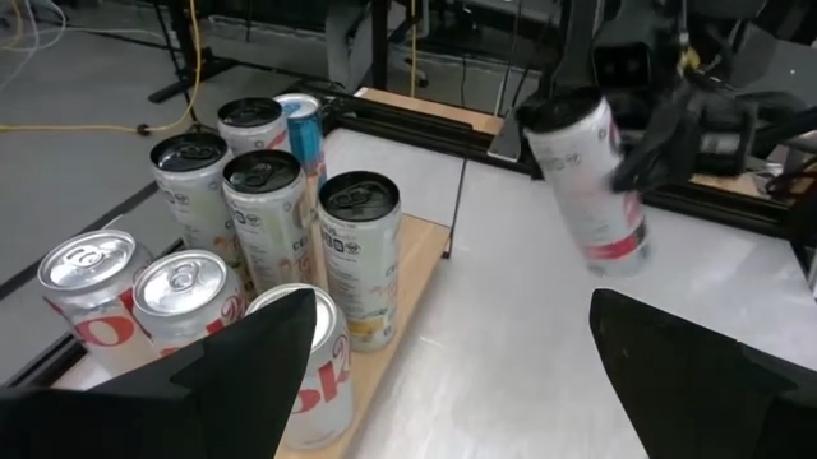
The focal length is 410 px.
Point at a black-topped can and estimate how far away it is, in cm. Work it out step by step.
Pixel: (359, 196)
Opposite edges: (324, 261), (397, 261)
Size in pixels = 397 − 324 = 73 px
Actual size ≈ 5.2 cm
Distance from the camera = focal length × actual size / size in pixels = 410 × 5.2 / 73 = 29.2 cm
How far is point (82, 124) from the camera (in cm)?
235.8
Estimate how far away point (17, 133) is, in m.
2.263
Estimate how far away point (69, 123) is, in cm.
236.3
